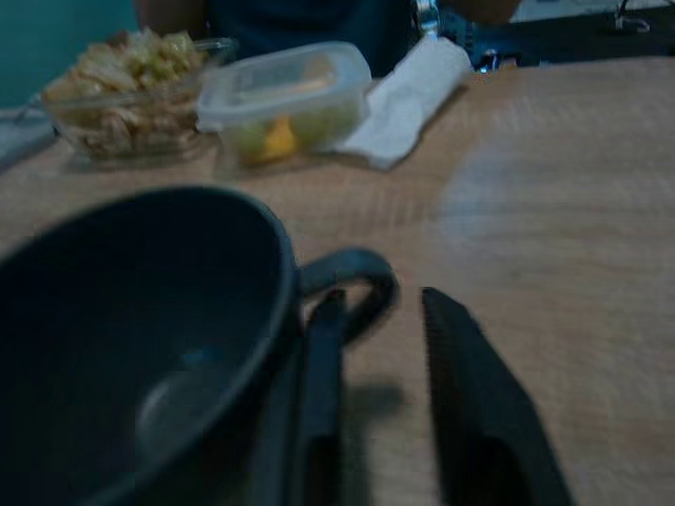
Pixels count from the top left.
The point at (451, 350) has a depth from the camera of 8.0 cm.
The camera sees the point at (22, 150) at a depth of 40.0 cm.
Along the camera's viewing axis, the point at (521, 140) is 27.5 cm out.
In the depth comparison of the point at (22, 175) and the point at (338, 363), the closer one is the point at (338, 363).
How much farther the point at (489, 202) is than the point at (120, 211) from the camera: 9.2 cm.
